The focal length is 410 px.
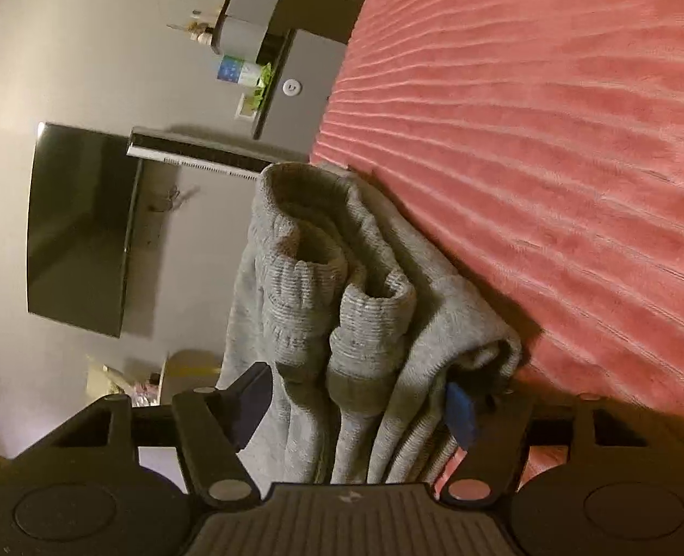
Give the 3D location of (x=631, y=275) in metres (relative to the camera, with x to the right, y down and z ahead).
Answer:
(0.079, -0.001, 0.091)

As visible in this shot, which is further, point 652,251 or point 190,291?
point 190,291

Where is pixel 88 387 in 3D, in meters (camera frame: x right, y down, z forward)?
(-1.309, 0.562, 1.753)

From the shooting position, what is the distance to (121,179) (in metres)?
1.51

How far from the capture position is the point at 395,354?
13.9 cm

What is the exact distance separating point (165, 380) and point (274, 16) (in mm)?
1806

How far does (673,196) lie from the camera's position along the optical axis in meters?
0.08

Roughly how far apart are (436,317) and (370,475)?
0.227 feet

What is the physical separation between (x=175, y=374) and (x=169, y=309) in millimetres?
384

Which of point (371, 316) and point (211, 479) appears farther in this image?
point (371, 316)

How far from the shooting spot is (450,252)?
0.580 ft

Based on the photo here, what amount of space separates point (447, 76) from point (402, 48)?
0.295ft

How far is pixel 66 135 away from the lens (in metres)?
1.37

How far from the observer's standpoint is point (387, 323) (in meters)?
0.13

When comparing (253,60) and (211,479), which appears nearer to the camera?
(211,479)

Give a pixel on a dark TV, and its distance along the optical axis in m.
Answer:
(78, 228), 1.541 m

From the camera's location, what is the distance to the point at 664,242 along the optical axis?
0.270 ft

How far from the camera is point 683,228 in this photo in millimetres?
77
